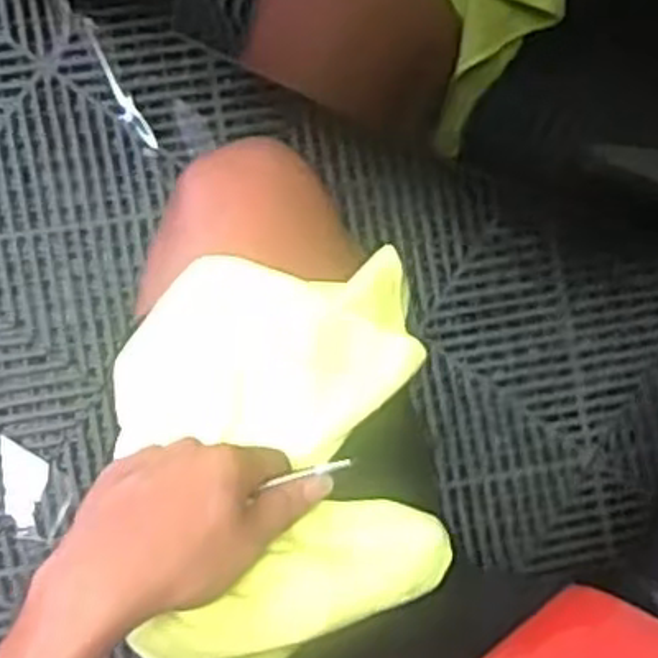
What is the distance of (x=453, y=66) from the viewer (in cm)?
69.7

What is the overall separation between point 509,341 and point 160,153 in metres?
0.353

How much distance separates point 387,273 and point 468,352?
0.914ft

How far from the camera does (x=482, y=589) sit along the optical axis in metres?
0.929

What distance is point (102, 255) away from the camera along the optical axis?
34.84 inches

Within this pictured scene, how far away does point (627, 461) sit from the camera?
3.117 feet

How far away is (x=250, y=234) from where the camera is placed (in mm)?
679

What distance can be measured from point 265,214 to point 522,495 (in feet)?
1.322

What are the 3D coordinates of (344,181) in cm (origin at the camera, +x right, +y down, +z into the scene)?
(1.4, -13.0, 92.8)

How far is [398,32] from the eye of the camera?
2.197ft

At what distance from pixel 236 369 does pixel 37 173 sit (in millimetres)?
376

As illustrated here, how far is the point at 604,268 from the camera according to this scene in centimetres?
96.2

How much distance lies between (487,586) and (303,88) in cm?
48.7

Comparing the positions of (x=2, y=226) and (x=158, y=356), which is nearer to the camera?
(x=158, y=356)

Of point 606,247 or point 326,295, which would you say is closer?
point 326,295

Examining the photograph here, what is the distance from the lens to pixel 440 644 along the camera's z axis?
0.929 metres

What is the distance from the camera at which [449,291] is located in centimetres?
93.7

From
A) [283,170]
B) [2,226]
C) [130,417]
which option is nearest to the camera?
[130,417]

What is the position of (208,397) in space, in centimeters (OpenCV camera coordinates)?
(-7.1, 4.0, 60.0)

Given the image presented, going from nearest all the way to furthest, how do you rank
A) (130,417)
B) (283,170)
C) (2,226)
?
(130,417) → (283,170) → (2,226)

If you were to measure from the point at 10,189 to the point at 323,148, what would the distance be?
10.76 inches

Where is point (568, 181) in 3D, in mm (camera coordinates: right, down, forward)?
(218, -133, 958)

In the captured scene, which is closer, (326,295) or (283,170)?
(326,295)
